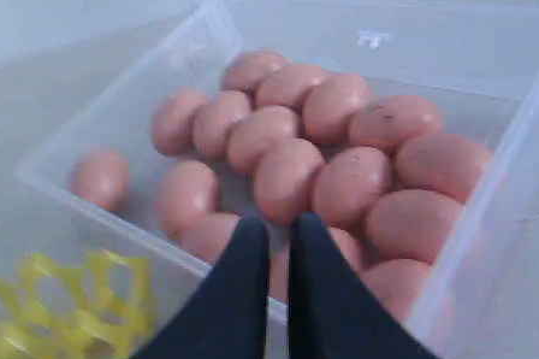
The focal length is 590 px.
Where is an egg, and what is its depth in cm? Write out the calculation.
Location: (289, 178)
Edges: (270, 218), (299, 139)
Span in the image = √((299 − 270)² + (218 − 139)²) = 84 px
Real span ≈ 5.4 cm
Distance = focal length × real span / span in the image = 590 × 5.4 / 84 = 37.9 cm
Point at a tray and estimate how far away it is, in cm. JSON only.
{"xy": [19, 323], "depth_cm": 35.2}
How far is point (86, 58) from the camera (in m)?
0.721
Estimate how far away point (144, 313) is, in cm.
35.6
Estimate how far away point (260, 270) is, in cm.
9.3
